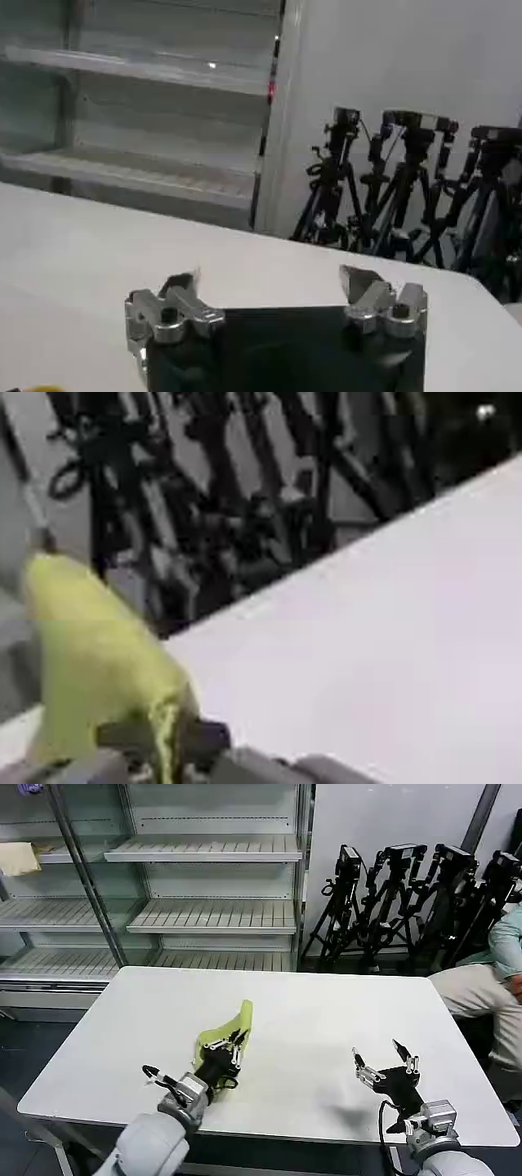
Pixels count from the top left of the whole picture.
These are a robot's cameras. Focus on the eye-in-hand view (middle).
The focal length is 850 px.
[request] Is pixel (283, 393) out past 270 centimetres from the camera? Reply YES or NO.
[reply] NO.
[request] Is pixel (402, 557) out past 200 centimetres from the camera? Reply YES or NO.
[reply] NO.
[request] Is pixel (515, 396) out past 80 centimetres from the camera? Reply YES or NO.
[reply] YES.
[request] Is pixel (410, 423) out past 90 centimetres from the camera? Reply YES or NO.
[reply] YES.
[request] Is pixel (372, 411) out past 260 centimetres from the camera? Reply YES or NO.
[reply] NO.
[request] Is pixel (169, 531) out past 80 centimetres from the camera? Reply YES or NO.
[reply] YES.
